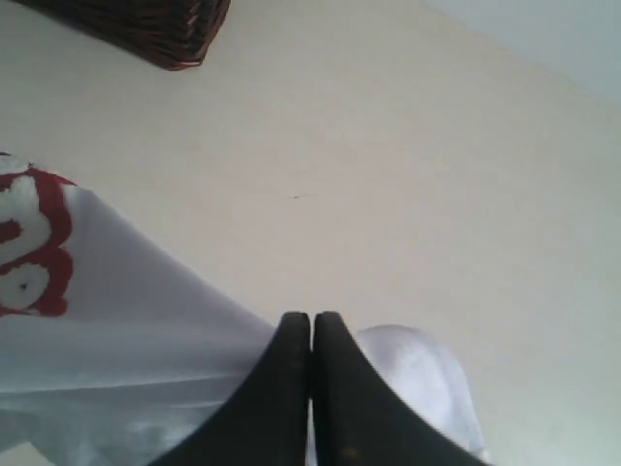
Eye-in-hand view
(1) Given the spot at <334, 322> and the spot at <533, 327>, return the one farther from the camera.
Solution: spot at <533, 327>
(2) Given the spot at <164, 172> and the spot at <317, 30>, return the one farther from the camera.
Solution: spot at <317, 30>
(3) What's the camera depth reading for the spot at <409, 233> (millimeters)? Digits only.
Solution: 461
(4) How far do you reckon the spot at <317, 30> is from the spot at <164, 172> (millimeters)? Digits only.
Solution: 229
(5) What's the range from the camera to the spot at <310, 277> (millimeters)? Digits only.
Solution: 416
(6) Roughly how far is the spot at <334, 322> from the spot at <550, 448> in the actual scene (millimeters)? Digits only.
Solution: 431
